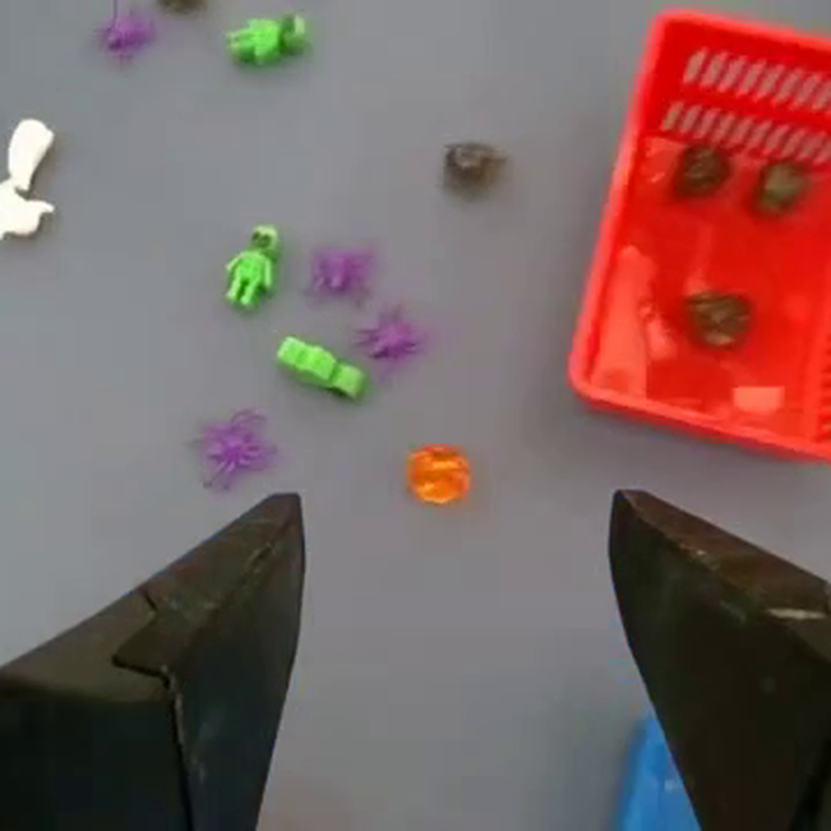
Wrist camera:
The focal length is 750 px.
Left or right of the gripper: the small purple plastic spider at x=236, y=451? left
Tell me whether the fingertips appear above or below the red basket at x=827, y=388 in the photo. below
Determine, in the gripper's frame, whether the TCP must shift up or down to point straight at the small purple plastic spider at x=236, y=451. down
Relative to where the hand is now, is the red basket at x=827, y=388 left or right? right
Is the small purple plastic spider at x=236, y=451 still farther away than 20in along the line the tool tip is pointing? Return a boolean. false
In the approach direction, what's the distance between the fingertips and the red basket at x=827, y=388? about 6.8in
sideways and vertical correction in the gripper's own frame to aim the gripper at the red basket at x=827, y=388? 6.2in to the right; 1.4in down
